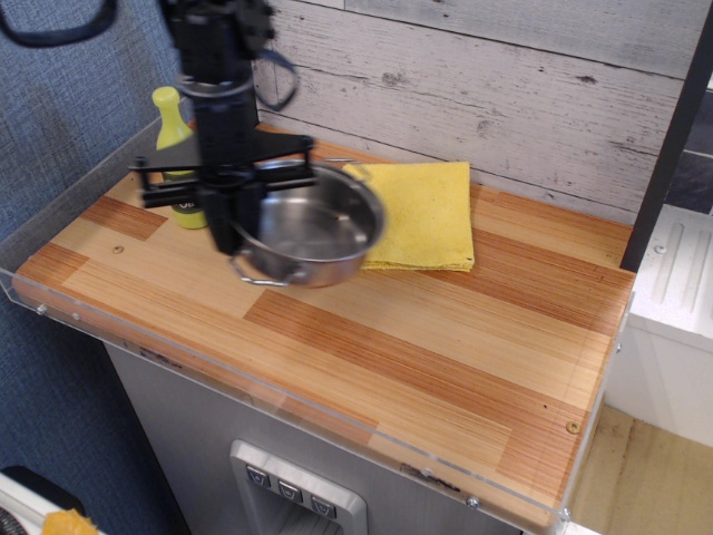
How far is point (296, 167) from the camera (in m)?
0.398
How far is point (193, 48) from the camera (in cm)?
33.0
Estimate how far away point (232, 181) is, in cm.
38.8
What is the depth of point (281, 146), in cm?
38.1
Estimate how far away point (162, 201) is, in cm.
38.3
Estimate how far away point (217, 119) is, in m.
0.353
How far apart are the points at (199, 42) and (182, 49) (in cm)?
1.1
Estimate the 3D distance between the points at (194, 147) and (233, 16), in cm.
8.4
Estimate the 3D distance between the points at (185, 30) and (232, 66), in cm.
2.7
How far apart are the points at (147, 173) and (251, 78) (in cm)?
8.0
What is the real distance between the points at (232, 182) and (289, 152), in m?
0.037
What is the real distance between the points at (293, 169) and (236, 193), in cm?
3.6
